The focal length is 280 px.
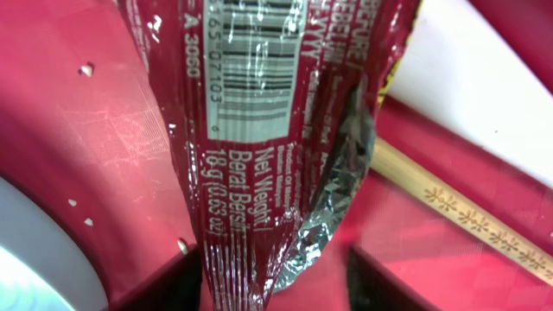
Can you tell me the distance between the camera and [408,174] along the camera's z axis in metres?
0.07

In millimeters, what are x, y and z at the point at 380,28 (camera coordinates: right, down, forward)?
(18, -21, 47)

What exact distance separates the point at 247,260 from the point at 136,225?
0.165ft

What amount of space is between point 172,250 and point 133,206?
2.4 centimetres

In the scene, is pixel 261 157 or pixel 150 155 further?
pixel 150 155

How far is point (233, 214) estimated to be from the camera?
0.06 m

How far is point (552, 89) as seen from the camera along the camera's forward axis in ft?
0.19

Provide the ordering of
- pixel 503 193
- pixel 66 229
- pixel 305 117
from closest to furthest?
pixel 305 117
pixel 503 193
pixel 66 229

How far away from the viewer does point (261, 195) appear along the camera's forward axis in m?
0.06

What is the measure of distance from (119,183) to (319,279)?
7.8 centimetres

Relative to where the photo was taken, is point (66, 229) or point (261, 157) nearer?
point (261, 157)

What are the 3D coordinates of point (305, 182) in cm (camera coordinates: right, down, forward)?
(0.7, 0.6, 6.2)

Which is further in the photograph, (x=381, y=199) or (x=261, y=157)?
(x=381, y=199)

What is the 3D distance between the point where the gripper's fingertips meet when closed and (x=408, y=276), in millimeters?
49

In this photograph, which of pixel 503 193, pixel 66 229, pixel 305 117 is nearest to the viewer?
pixel 305 117

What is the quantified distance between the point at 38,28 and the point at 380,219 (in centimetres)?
10.3

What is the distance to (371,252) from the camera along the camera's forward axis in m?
0.10

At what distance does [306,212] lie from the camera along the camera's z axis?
0.217 ft

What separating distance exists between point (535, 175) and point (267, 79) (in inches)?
2.78

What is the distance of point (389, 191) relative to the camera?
0.08 metres

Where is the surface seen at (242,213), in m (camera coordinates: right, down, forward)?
(-0.007, 0.013, 0.064)

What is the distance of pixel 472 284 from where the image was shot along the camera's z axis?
99 millimetres

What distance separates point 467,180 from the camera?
75mm

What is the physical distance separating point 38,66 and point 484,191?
4.81 inches

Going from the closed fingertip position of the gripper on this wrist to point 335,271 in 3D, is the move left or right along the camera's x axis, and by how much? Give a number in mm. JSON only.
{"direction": "right", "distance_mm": 23}

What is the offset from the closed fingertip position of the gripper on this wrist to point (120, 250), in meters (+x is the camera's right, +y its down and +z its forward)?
(-0.059, 0.003, 0.013)
